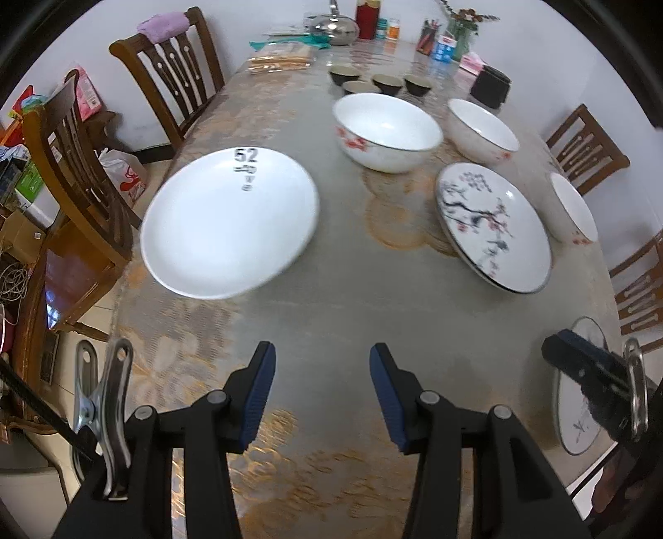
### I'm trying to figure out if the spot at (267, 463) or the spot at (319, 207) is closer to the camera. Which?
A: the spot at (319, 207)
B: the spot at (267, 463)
B

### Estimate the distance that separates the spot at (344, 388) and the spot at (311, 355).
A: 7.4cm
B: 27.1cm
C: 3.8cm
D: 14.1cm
C

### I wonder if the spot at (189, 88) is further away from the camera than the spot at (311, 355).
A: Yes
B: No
A

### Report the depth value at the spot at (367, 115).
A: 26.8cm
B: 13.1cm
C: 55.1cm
A

